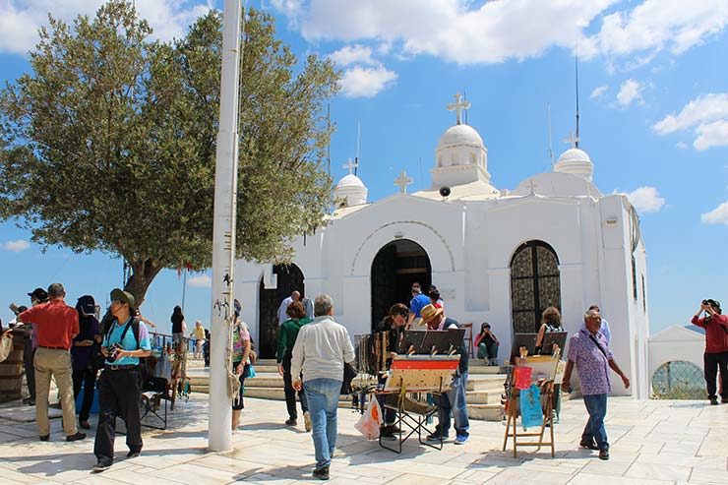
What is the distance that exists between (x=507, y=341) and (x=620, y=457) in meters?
8.67

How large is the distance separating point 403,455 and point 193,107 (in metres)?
5.45

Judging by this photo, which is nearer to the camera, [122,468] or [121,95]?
[122,468]

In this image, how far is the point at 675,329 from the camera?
63.7 feet

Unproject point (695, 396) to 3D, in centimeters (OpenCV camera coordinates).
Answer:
(1080, 504, 2069)

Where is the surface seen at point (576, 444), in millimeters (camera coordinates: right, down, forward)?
(2478, 2347, 7375)

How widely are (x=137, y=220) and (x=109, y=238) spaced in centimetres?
57

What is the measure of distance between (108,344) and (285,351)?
2.44 metres

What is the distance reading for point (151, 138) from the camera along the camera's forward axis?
8625 mm

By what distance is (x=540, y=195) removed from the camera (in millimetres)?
16766

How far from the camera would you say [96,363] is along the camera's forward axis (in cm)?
819

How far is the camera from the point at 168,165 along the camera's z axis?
854 cm

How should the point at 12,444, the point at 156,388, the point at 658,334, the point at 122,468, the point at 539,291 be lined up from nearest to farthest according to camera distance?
1. the point at 122,468
2. the point at 12,444
3. the point at 156,388
4. the point at 539,291
5. the point at 658,334

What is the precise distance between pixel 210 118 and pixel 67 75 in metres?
2.00

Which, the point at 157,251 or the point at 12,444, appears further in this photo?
the point at 157,251

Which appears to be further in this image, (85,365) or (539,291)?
(539,291)

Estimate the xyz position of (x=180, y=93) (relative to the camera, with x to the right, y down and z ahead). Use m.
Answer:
(-2.63, -2.13, 9.08)

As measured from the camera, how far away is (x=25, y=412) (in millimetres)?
9047

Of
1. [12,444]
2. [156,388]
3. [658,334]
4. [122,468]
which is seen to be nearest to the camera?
[122,468]

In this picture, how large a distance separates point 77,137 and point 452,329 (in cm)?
569

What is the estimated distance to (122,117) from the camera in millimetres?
8711

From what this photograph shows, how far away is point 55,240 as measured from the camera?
9.00 m

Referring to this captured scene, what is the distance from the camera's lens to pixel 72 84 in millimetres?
8727
